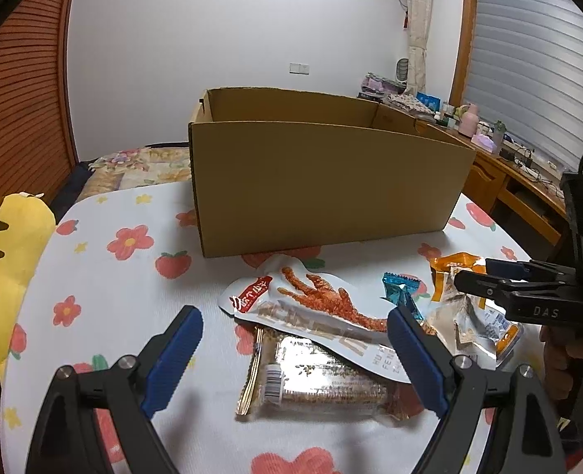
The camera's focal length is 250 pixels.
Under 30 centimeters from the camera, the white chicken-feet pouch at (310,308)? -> Yes.
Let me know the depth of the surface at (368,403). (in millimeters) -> 119 millimeters.
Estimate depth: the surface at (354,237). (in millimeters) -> 258 millimeters.
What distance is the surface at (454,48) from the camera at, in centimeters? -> 124.5 centimeters.
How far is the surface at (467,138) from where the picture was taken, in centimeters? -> 125.9 centimeters.
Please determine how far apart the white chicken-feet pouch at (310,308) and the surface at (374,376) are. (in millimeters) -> 61 millimeters.
